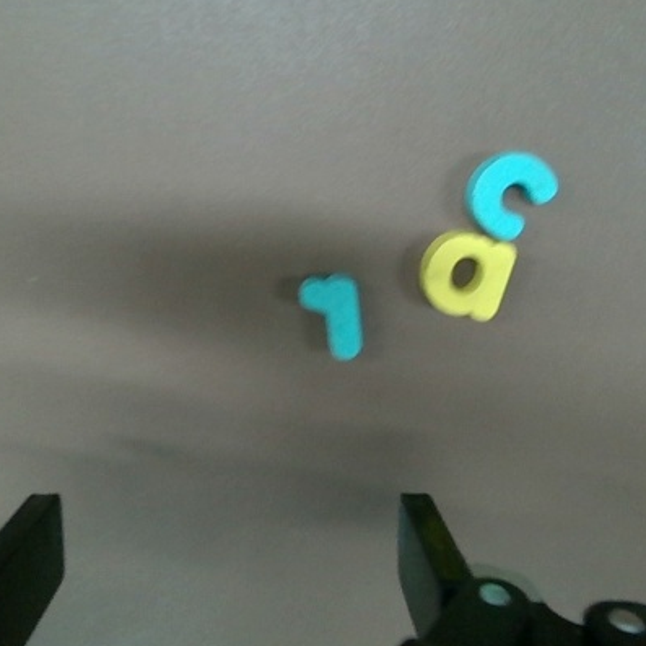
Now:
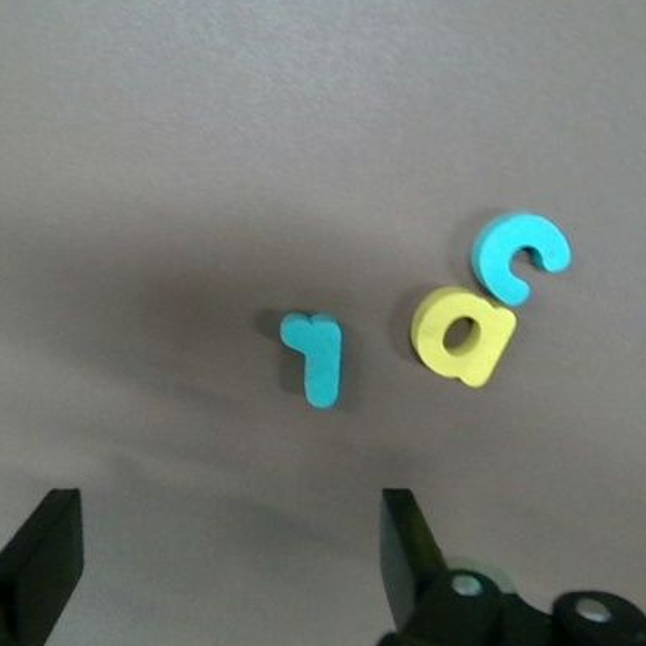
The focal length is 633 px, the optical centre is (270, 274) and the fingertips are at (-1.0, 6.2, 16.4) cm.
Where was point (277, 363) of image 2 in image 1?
[302, 325]
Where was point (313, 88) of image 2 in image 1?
[295, 68]
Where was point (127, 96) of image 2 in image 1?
[128, 103]
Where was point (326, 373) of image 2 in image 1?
[347, 328]
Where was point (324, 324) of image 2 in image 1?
[340, 283]
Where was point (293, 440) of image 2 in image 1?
[325, 394]
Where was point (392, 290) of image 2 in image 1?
[398, 242]
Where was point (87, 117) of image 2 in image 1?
[93, 128]
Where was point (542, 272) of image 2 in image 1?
[533, 205]
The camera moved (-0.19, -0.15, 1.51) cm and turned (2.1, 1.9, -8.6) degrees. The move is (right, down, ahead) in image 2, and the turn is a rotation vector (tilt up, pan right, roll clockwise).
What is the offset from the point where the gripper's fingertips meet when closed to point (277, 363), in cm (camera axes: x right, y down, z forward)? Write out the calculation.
In image 1: (302, 325)
Lens distortion: small
Corrected for the turn = (302, 325) rotated by (-2.1, -1.9, 8.6) degrees = (271, 351)
Parallax in y = 351 − 363 = -12 px
Pixels from centre = 351 − 274 = 77 px
Depth = (focal length × move down − pixels from centre × move ahead) ÷ parallax = (633 × (-0.15) − 77 × 1.51) ÷ (-12) = (-94.95 − 116.27) ÷ (-12) = -211.22 ÷ (-12) = 17.6 cm
Right of the camera = (x − centre x) × depth ÷ focal length = (277 − 270) × 17.6 ÷ 633 = 0.2 cm
Down from the camera = (y − centre y) × depth ÷ focal length = (363 − 274) × 17.6 ÷ 633 = 2.5 cm
From the fingertips = (right, down, depth) − fingertips = (0.2, 2.5, 17.6) − (-1.0, 6.2, 16.4) = (1.2, -3.7, 1.2) cm
Would the fingertips close on that exact spot? no
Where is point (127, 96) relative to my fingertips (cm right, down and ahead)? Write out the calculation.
In image 1: (128, 103)
Lens distortion: small
Corrected for the turn = (128, 103) rotated by (-2.1, -1.9, 8.6) degrees = (133, 106)
Parallax in y = 106 − 96 = 10 px
Pixels from centre = 106 − 274 = -168 px
Depth = (focal length × move down − pixels from centre × move ahead) ÷ parallax = (633 × (-0.15) − (-168) × 1.51) ÷ 10 = (-94.95 − (-253.68)) ÷ 10 = 158.73 ÷ 10 = 15.9 cm
Right of the camera = (x − centre x) × depth ÷ focal length = (127 − 270) × 15.9 ÷ 633 = -3.6 cm
Down from the camera = (y − centre y) × depth ÷ focal length = (96 − 274) × 15.9 ÷ 633 = -4.5 cm
From the fingertips = (right, down, depth) − fingertips = (-3.6, -4.5, 15.9) − (-1.0, 6.2, 16.4) = (-2.6, -10.7, -0.5) cm
Would the fingertips close on that exact spot? no
